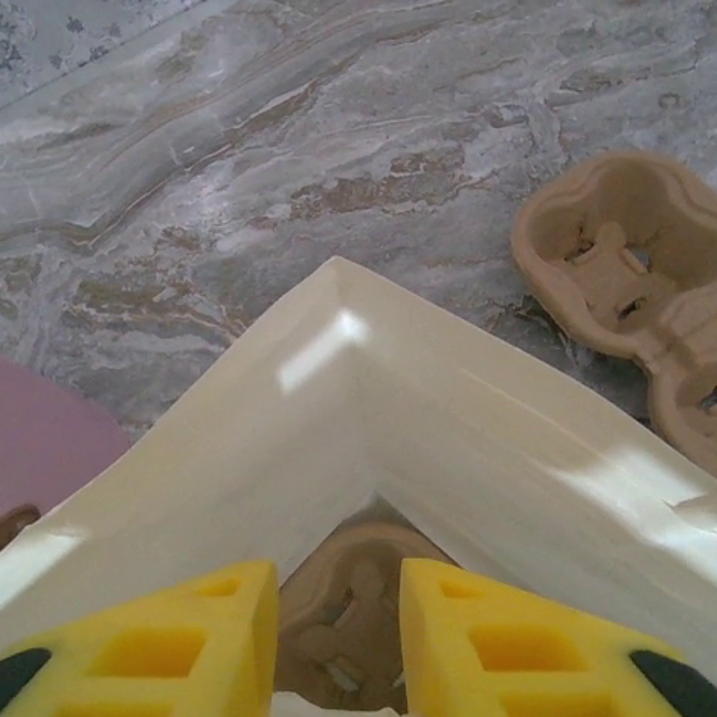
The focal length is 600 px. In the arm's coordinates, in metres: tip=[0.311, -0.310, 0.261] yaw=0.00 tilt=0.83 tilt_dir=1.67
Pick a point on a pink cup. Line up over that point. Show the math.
Pink cup: at (14, 443)
Going straight down, the gripper lands at: (390, 600)
Gap right in the picture ≈ -0.151 m
Gap up in the picture ≈ 0.061 m
Picture right, in the arm's axes = (cos(yaw), sin(yaw)) = (cos(0.00), sin(0.00)) = (1.000, 0.000)
Picture up, in the arm's axes = (-sin(yaw), cos(yaw)) = (0.000, 1.000)
Move = gap right × picture right + gap up × picture up = -0.151 × (1.000, 0.000) + 0.061 × (0.000, 1.000) = (-0.151, 0.061) m
New position = tip + move = (0.311, -0.310) + (-0.151, 0.061) = (0.160, -0.249) m
Distance to move = √((-0.151)² + 0.061²) = 0.163 m
Already lined up (within 0.02 m)? 0.163 ≥ 0.02, so no
